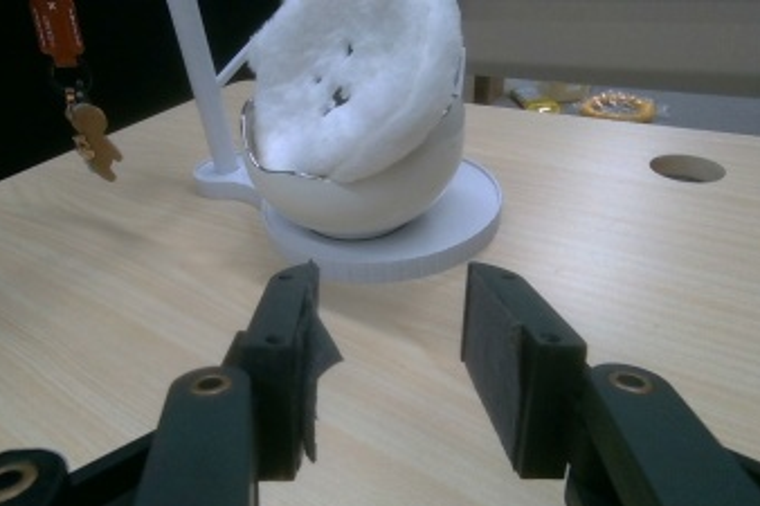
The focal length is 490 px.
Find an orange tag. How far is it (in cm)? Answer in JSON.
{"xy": [59, 50], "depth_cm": 30.5}
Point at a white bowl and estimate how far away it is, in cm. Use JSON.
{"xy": [360, 208], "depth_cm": 26.3}
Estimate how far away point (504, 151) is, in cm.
41.9
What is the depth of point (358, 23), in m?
0.25
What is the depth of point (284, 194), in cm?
27.2
